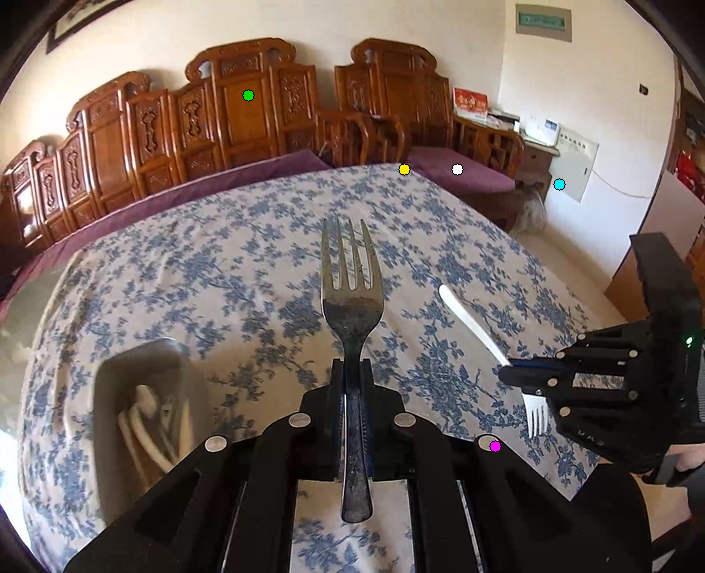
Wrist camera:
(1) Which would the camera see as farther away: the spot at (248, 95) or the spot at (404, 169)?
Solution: spot at (248, 95)
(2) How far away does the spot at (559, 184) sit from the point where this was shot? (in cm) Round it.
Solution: 123
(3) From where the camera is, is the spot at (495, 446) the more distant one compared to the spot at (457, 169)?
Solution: no
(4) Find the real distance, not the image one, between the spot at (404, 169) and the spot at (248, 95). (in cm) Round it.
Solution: 86
